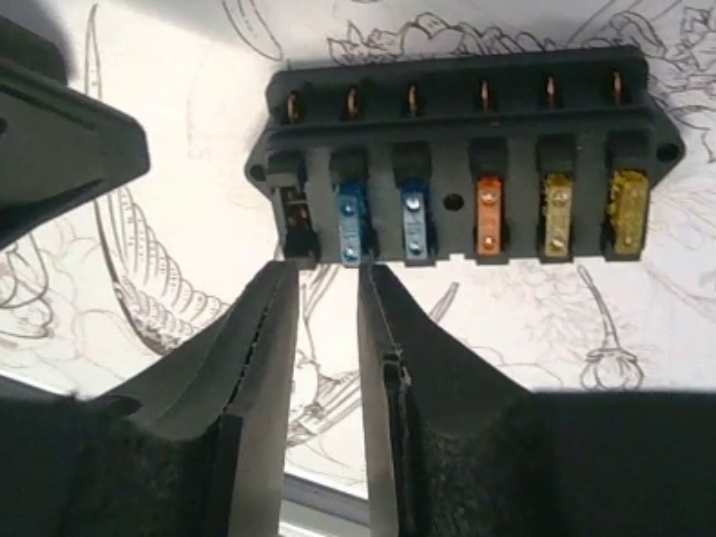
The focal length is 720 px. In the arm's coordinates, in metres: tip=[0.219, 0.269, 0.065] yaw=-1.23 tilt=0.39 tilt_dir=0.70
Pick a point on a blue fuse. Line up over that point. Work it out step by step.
Blue fuse: at (350, 196)
Where the gripper would land: (329, 216)
Offset right in the image ≈ 0.006 m
Offset up in the image ≈ 0.007 m
Image right, in the arm's axes = (cos(yaw), sin(yaw)) = (cos(-1.23), sin(-1.23)) = (0.334, -0.942)
Image up, in the arm's axes = (-sin(yaw), cos(yaw)) = (0.942, 0.334)
Move = offset right · image right + offset up · image up = 0.006 · (0.334, -0.942) + 0.007 · (0.942, 0.334) = (0.009, -0.003) m
New position = tip + move = (0.219, 0.269) + (0.009, -0.003) = (0.228, 0.266) m
Length of the move = √(0.009² + (-0.003)²) = 0.009 m
Lined up before moving (within 0.02 m)? 0.009 < 0.02, so yes
